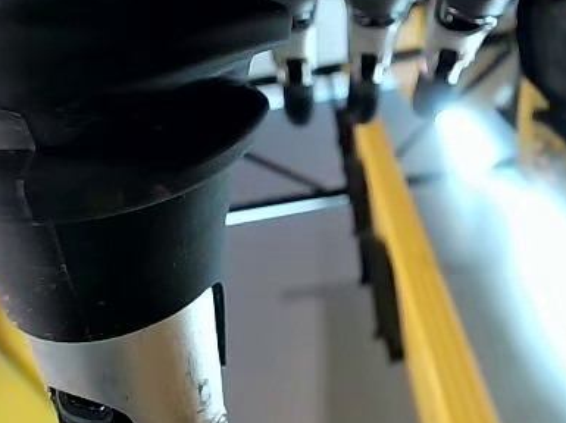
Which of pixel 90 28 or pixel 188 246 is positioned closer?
pixel 90 28

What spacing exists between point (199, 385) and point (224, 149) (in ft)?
0.186

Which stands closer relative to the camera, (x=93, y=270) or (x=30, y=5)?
(x=30, y=5)

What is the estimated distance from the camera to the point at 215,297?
3.57 inches

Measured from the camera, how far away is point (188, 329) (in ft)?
0.284

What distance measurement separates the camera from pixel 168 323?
0.270ft

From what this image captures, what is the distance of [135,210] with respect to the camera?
6.5cm

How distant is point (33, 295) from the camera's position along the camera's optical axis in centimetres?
7.2

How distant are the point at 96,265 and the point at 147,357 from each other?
0.079 feet

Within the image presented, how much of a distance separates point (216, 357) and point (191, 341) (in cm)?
1.4

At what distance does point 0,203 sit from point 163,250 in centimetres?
2.3

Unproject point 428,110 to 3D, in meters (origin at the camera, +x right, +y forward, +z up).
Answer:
(0.062, 0.183, 0.043)

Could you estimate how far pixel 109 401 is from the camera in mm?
88

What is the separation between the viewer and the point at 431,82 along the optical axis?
17.0 centimetres

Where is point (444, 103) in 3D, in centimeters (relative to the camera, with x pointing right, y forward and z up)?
(6.8, 17.9, 4.5)

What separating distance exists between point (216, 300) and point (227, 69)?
0.048m

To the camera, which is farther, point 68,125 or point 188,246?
point 188,246

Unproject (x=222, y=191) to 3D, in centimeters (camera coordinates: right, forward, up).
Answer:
(-1.0, 7.4, 0.3)

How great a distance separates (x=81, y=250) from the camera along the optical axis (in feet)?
0.219

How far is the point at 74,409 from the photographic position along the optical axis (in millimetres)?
89
